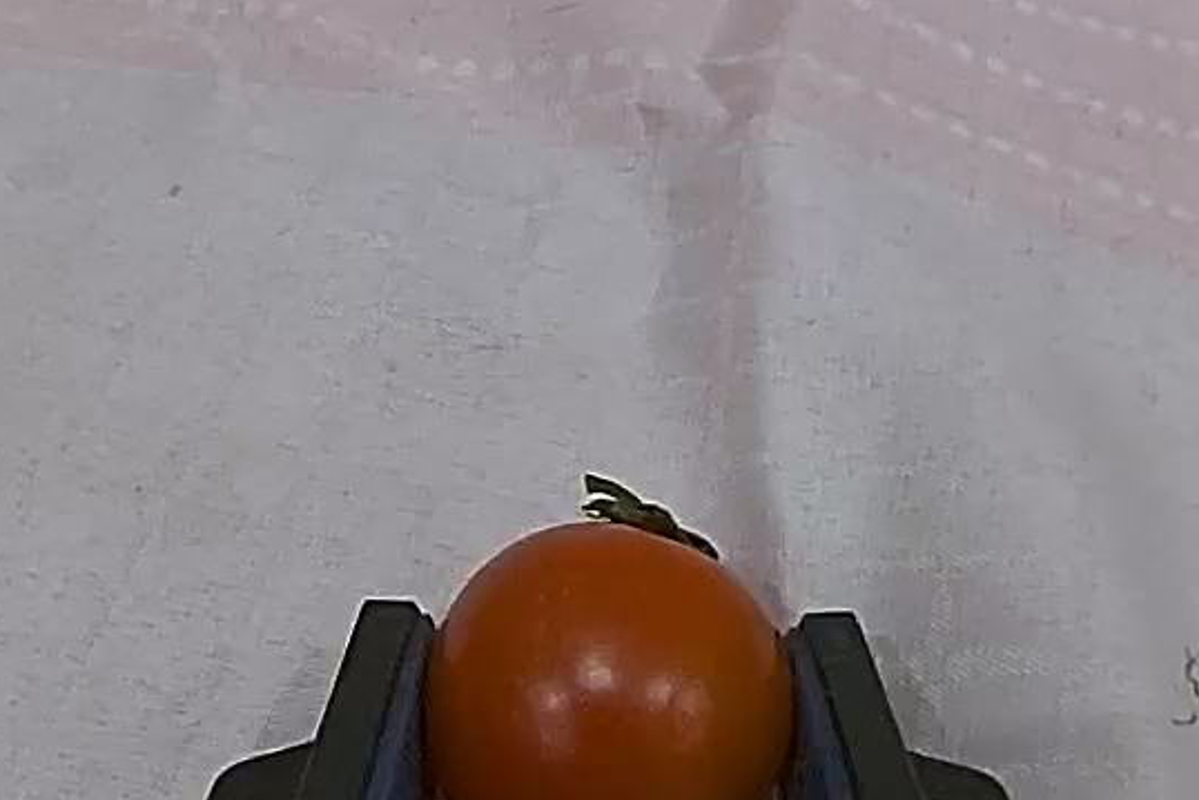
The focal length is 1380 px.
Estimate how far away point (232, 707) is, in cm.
12.3
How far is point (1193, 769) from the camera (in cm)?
12.1
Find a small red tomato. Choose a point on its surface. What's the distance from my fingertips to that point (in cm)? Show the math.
Where the fingertips would meet: at (614, 677), depth: about 12.9 cm
Small red tomato: at (605, 680), depth: about 9.8 cm
Forward = object depth - fingertip depth = 9.8 - 12.9 = -3.1 cm
Right of the fingertips: about -0.1 cm
Down from the fingertips: about -0.9 cm
Distance = sqrt(forward^2 + right^2 + down^2) = sqrt((-3.1)^2 + (-0.1)^2 + (-0.9)^2) = 3.2 cm
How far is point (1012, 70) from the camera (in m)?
0.19
